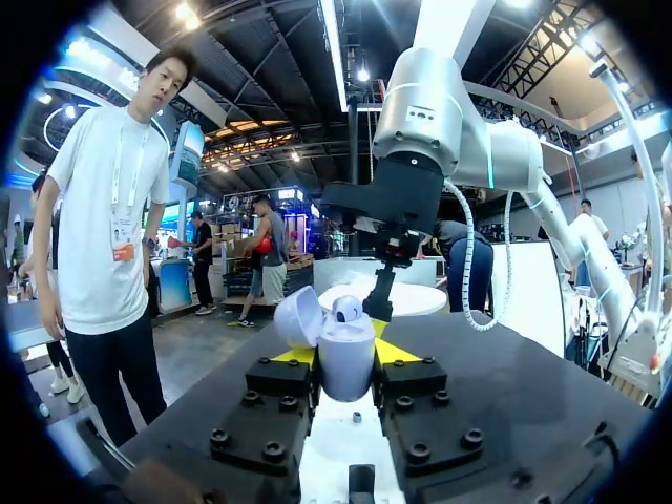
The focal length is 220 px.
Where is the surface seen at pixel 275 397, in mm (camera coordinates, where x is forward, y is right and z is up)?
(66, -26, -52)

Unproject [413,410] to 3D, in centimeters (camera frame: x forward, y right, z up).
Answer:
(6.0, 2.3, -5.2)

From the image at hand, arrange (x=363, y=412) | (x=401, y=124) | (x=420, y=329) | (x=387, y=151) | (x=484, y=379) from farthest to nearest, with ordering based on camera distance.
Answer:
1. (x=420, y=329)
2. (x=484, y=379)
3. (x=363, y=412)
4. (x=387, y=151)
5. (x=401, y=124)

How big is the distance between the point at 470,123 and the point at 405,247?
181mm

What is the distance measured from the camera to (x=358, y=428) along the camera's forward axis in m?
0.197

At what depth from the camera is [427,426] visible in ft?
0.162

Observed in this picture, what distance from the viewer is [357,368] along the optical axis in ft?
0.285

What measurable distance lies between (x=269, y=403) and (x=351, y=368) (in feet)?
0.126

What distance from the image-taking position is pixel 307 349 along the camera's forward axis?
95mm

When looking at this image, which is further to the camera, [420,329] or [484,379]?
[420,329]

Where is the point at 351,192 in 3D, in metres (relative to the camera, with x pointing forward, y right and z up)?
(0.186, 0.005, 0.055)

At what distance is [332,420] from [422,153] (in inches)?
12.09

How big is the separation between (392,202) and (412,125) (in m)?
0.077

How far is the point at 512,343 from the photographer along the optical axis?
366 mm

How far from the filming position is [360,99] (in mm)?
2660

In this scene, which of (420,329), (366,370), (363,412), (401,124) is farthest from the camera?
(420,329)

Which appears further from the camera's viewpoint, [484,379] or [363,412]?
[484,379]

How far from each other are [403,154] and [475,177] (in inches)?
4.89

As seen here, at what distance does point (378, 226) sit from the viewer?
0.185 m

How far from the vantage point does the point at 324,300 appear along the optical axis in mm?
1006

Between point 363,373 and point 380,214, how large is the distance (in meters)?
0.125

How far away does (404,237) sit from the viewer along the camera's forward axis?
0.177 meters
